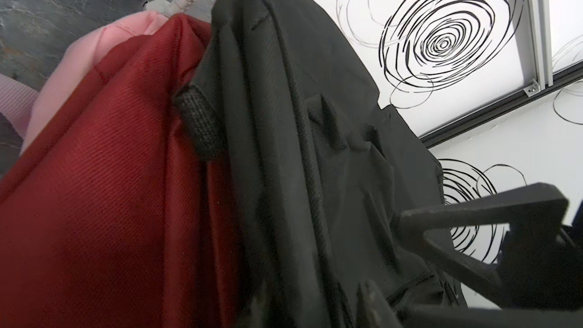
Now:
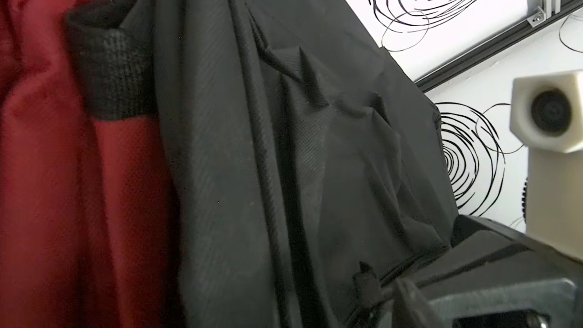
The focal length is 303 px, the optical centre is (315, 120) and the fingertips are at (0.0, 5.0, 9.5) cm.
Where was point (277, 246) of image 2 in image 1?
[324, 252]
